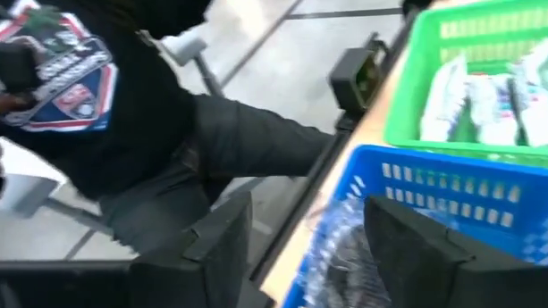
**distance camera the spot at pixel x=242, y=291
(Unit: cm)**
~21.8 centimeters

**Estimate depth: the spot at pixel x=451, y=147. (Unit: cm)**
~16.8 centimeters

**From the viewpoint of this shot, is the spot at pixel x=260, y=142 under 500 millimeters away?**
no

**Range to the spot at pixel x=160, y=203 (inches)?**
~25.5 inches

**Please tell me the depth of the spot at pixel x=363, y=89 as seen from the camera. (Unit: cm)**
~26.7 centimeters

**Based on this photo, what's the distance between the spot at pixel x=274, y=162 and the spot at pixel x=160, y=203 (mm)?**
~288 millimeters

